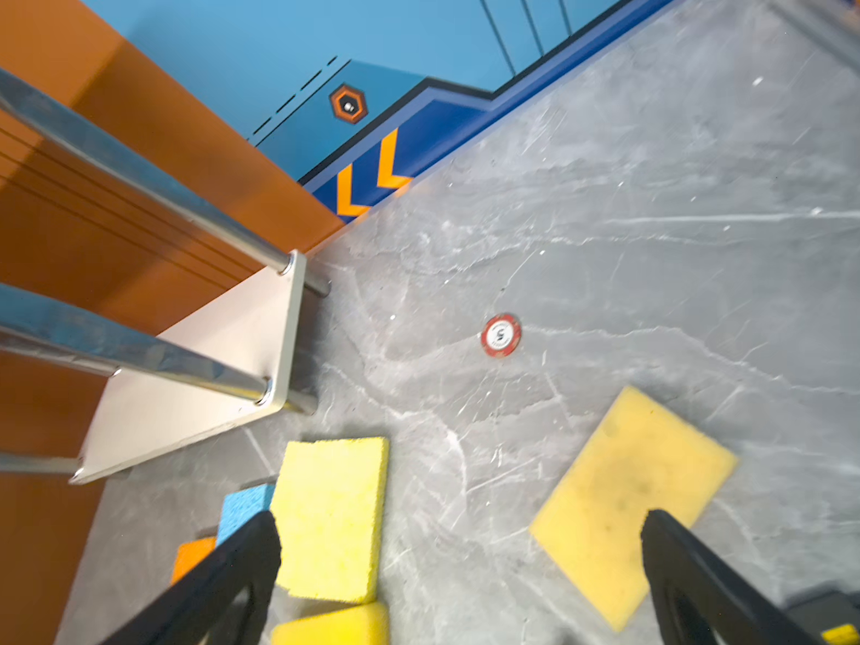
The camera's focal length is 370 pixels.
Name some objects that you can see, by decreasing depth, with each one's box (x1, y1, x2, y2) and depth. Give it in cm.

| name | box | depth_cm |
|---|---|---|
| yellow block | [171, 537, 215, 584] | 42.7 |
| blue block | [216, 484, 275, 546] | 41.9 |
| yellow sponge | [271, 438, 389, 603] | 34.4 |
| red poker chip | [481, 313, 521, 358] | 34.1 |
| yellow block | [530, 387, 737, 631] | 22.9 |

